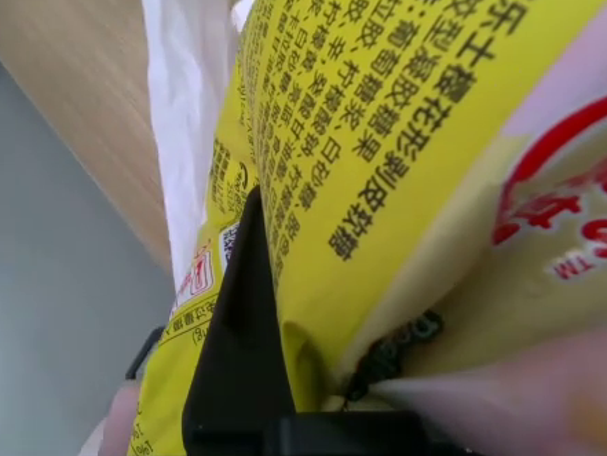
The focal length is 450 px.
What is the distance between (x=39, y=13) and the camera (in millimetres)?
443

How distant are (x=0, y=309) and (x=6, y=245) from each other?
0.576 ft

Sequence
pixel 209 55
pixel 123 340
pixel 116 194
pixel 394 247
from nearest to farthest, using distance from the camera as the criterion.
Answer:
pixel 394 247
pixel 209 55
pixel 116 194
pixel 123 340

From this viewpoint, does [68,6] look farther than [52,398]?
No

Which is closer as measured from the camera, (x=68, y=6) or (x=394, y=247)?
(x=394, y=247)

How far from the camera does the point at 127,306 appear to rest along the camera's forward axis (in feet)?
3.503

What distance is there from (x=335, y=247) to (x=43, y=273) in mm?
1282

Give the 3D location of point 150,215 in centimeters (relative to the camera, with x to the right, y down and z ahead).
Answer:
(-12.8, -1.1, 36.6)

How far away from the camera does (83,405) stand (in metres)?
1.047

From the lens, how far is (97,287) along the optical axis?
1.096 meters

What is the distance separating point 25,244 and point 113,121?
983 mm

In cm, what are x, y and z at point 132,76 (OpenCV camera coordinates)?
(-15.6, -14.0, 39.6)

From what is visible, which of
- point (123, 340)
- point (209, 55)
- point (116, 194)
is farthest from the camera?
point (123, 340)

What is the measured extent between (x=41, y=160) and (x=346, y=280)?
4.513 feet

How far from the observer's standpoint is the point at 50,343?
1.093 metres

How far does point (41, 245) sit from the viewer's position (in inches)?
45.32

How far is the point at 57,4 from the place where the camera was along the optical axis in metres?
0.438

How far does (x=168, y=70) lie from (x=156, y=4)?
0.163 feet

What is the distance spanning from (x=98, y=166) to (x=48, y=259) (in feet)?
2.987

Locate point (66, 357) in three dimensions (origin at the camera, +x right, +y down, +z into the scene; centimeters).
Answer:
(-59.6, 32.8, 107.6)

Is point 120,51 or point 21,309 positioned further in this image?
point 21,309

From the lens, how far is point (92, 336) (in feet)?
3.516

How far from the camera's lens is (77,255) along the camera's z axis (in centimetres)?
112.4
